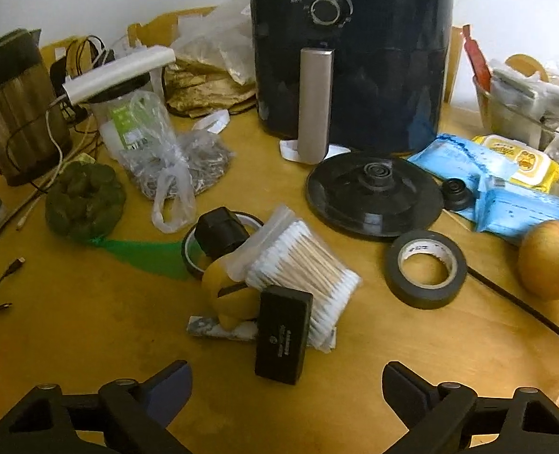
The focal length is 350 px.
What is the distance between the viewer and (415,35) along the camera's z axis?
1.095 feet

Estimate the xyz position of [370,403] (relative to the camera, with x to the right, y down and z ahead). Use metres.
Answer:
(0.066, 0.125, 0.228)

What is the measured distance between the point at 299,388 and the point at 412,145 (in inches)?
13.23

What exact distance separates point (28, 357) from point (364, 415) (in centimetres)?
31.3

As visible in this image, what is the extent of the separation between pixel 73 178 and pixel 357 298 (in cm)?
36.8

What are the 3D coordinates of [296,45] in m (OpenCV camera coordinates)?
(0.019, -0.214, 0.380)

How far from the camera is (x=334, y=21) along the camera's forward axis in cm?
32.9

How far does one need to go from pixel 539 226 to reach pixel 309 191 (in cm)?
23.9

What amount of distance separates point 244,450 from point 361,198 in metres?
0.262

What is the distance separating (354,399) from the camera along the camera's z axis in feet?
0.760

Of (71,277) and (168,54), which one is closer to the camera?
(71,277)

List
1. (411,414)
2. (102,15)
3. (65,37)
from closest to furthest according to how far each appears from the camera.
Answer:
(411,414) → (102,15) → (65,37)

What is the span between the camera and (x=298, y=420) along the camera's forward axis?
0.734 feet

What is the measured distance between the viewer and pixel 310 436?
0.214m

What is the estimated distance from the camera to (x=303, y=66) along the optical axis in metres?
0.344

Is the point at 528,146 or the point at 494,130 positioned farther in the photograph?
the point at 494,130

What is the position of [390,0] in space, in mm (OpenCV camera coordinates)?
(112, -244, 309)

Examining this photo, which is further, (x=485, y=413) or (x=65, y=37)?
(x=65, y=37)

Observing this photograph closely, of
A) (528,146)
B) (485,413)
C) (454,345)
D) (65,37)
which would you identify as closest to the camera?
(485,413)

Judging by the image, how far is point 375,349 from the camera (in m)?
0.260

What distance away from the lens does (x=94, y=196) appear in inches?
15.10

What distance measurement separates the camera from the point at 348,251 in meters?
0.337

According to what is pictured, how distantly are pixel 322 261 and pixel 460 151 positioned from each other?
0.265m
